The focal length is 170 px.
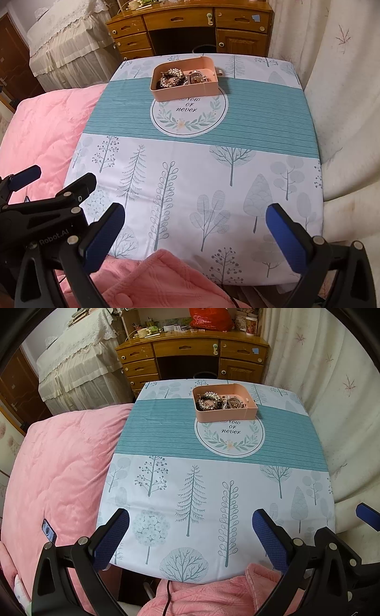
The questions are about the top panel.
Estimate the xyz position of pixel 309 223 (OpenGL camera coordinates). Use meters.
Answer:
(0.240, -0.141, -0.253)

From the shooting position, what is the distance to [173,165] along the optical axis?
35.6cm

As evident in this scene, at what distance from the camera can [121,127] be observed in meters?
0.430

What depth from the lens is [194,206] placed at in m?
0.312

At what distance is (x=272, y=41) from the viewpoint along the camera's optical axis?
701 millimetres

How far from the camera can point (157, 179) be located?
348mm

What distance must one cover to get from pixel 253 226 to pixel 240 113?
26.0cm

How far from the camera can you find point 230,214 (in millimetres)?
295

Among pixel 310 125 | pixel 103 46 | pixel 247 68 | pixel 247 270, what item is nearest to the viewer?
pixel 247 270

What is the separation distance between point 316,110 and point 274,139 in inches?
6.30

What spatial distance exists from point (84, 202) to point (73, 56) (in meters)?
1.521

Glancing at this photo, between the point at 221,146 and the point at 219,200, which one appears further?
the point at 221,146

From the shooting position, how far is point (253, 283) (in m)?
0.226

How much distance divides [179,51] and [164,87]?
132.2 cm

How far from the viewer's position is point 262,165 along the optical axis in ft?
1.066

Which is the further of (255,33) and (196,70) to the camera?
(255,33)

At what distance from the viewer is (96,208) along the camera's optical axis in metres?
0.340

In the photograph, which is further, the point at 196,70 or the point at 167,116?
the point at 196,70

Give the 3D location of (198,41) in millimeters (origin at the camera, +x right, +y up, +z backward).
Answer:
(67, 1062, -1320)

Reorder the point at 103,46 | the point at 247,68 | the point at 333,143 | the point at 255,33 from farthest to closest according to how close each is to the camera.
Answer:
the point at 103,46, the point at 255,33, the point at 247,68, the point at 333,143

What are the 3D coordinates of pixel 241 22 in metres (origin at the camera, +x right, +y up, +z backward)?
(0.302, 0.804, -0.746)

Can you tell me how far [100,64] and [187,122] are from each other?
1.319m
